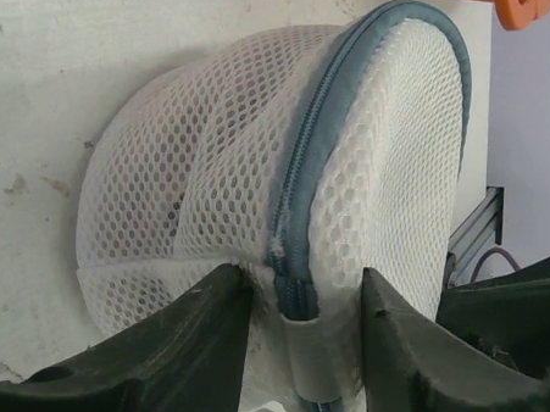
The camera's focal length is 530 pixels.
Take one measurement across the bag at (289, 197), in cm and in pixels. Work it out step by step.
True size ≈ 14.3 cm
Endpoints: (110, 125), (443, 260)
Size in pixels = √((443 - 110)² + (260 - 125)²) = 359 px
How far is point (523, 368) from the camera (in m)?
0.283
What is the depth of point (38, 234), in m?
0.201
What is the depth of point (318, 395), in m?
0.140
